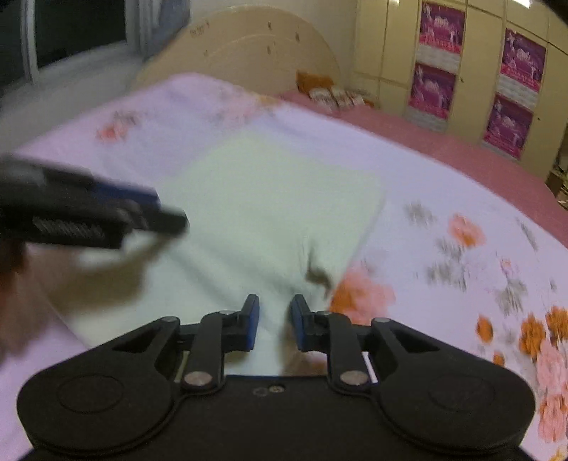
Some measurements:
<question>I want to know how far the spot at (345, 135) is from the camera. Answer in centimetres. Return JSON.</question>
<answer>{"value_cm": 41.0}</answer>
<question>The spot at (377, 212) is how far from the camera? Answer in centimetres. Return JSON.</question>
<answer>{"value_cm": 25.2}</answer>
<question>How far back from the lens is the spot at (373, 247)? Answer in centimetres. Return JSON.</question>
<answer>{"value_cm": 22.5}</answer>
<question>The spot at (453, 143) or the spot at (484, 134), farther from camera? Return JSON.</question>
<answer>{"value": "spot at (484, 134)"}</answer>
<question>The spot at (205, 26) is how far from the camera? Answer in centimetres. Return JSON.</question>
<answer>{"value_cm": 90.4}</answer>
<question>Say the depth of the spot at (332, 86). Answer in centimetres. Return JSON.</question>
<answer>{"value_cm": 168.9}</answer>
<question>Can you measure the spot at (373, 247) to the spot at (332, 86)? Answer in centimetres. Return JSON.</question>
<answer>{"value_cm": 190.2}</answer>
